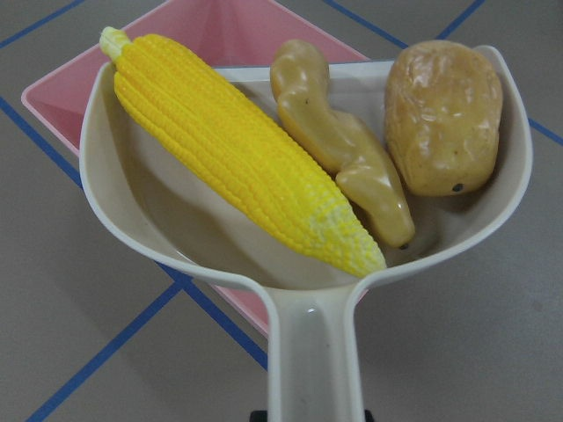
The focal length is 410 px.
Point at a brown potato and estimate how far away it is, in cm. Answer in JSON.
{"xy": [440, 119], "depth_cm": 16.4}
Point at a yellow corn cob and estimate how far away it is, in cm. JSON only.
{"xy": [238, 154], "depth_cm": 16.8}
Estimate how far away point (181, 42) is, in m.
0.437
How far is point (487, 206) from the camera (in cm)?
16.7
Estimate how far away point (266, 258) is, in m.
0.180
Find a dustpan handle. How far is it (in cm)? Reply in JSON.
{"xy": [312, 352], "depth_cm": 12.6}
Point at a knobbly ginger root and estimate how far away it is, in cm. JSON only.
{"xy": [347, 149], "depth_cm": 17.3}
